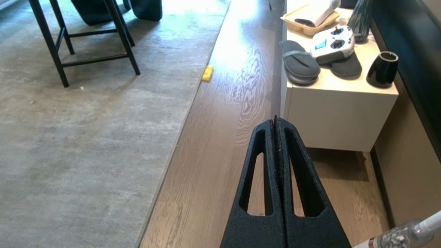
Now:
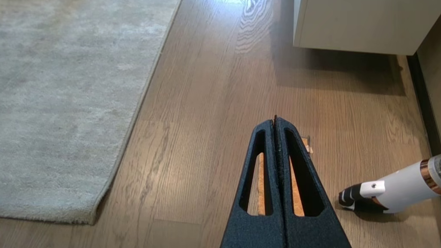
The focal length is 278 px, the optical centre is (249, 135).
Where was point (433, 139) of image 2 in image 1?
[390, 218]
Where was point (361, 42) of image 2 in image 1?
[330, 142]
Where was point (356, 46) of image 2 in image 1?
[326, 145]
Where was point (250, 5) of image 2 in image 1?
[247, 106]
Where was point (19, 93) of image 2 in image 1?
[63, 178]
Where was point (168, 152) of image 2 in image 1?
[181, 229]
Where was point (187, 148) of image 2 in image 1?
[196, 225]
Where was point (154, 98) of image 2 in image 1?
[171, 183]
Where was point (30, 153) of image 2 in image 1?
[70, 228]
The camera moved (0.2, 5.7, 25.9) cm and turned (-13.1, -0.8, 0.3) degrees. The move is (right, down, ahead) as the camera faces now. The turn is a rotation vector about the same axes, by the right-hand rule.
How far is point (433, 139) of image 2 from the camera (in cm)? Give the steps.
Match in image 1: (390, 218)
Lens distortion: small
Without the rotation = (390, 218) rotated by (13.1, 0.8, -0.3) degrees = (389, 152)
Parallax in x = 389 - 433 = -44 px
Pixels from centre = 389 - 249 = 140 px
Depth = (focal length * move right - pixels from centre * move ahead) / parallax = (278 * 0.2 - 140 * 25.9) / (-44) = (55.6 - 3626) / (-44) = -3570.4 / (-44) = 81.1 cm
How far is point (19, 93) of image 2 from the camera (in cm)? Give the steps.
Match in image 1: (63, 178)
Lens distortion: small
Without the rotation = (63, 178) rotated by (13.1, 0.8, -0.3) degrees = (70, 115)
Parallax in x = 70 - 19 = 51 px
Pixels from centre = 70 - 249 = -179 px
Depth = (focal length * move right - pixels from centre * move ahead) / parallax = (278 * 0.2 - (-179) * 25.9) / 51 = (55.6 - (-4636.1)) / 51 = 4691.7 / 51 = 92.0 cm
